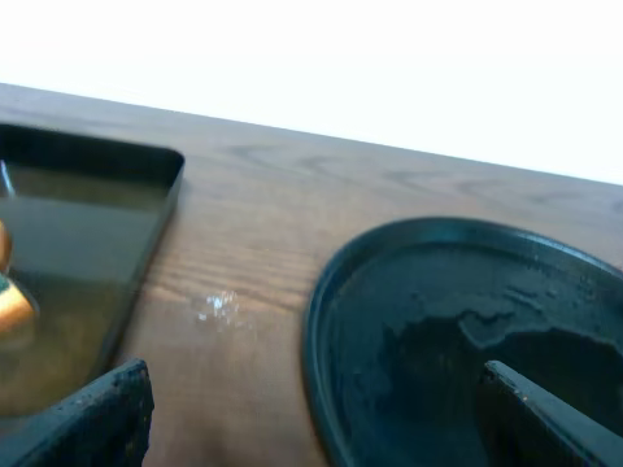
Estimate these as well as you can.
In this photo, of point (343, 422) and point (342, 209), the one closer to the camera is point (343, 422).
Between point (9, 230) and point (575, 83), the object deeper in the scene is point (575, 83).
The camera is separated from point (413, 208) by four hundred seventy millimetres.
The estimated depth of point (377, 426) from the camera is two hundred forty-seven millimetres.
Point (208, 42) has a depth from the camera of five hundred twenty-one millimetres.
